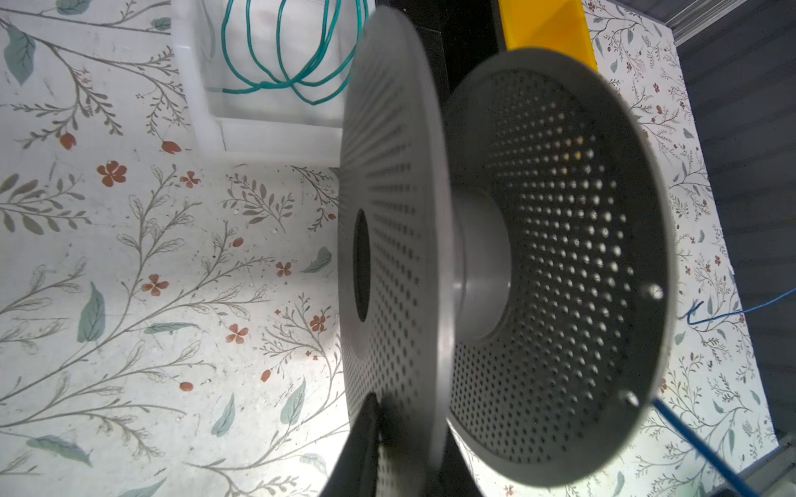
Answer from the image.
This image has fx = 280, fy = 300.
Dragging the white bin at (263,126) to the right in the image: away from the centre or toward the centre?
toward the centre
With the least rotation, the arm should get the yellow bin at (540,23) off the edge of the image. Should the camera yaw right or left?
left
